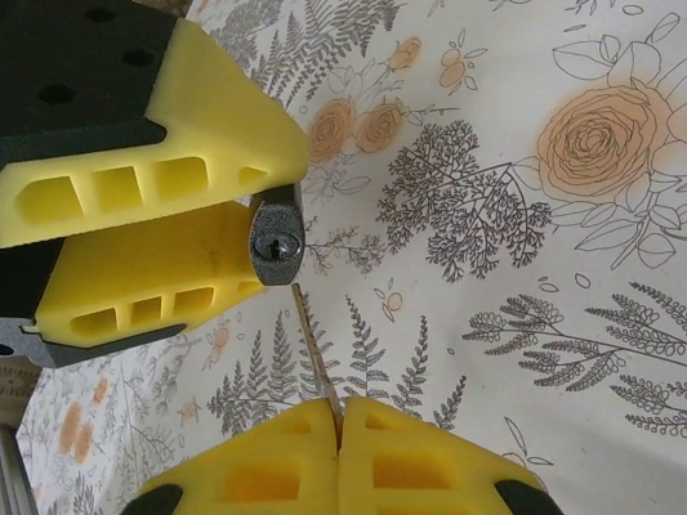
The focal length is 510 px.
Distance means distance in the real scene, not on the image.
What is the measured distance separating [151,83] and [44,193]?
0.029 meters

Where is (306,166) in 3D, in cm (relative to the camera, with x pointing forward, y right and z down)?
(11.3, -0.8, -2.1)

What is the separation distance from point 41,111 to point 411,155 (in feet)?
0.534

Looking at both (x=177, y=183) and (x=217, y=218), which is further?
(x=217, y=218)

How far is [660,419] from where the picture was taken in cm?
12.7

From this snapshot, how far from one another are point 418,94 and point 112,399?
0.304 meters

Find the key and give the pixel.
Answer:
(312, 345)

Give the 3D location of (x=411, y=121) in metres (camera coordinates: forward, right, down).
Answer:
(0.227, 0.031, -0.062)

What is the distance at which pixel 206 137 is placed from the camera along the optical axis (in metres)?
0.092

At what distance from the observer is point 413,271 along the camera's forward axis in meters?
0.199

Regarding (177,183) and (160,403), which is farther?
(160,403)

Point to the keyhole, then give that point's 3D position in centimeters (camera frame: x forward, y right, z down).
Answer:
[276, 243], at (12.1, -1.6, -0.3)

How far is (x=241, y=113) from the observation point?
10.1 cm

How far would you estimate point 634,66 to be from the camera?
158 mm

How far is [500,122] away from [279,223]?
11.5 centimetres

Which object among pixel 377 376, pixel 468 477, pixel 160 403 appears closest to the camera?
pixel 468 477

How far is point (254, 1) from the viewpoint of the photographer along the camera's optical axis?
1.371 feet

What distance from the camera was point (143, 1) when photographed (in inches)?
23.79

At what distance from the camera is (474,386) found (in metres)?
0.165
